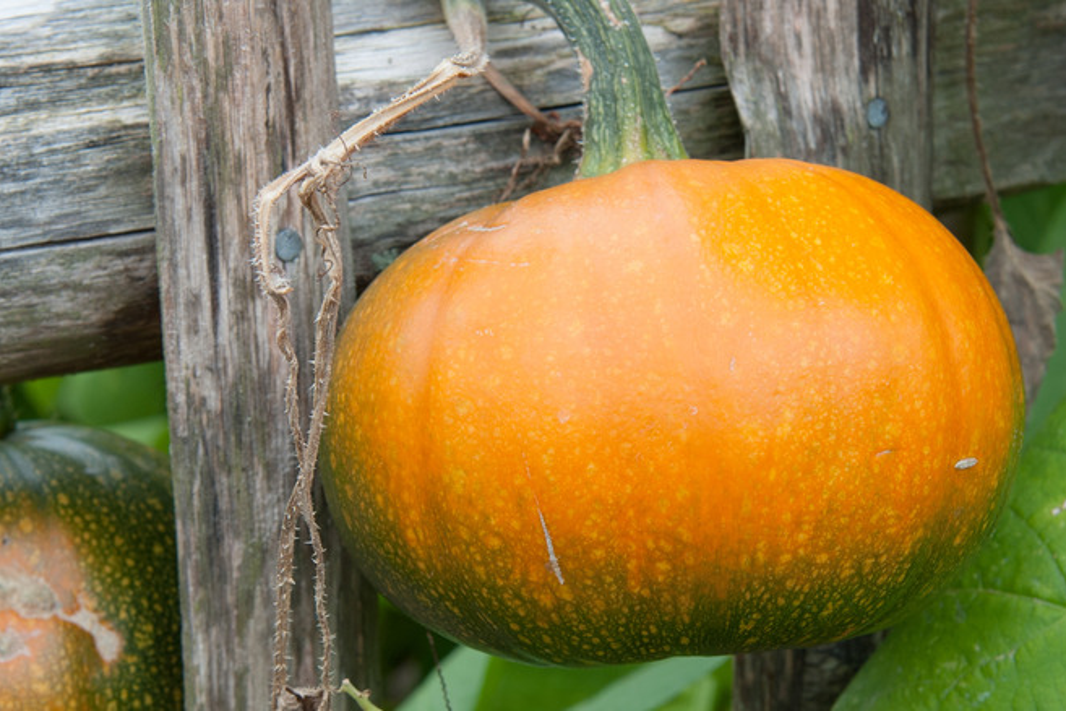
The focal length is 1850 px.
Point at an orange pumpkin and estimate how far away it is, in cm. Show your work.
Position in the image: (674, 413)
Opposite edges: (323, 456), (1019, 374)
Size in the image = sqrt((1019 - 323)^2 + (456 - 374)^2) = 701 px
Physical size: about 25.0 cm
Depth = focal length * physical size / size in the image = 1850 * 25.0 / 701 = 66.0 cm
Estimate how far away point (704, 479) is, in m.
0.645
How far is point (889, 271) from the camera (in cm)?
67.6
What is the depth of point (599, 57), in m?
0.719
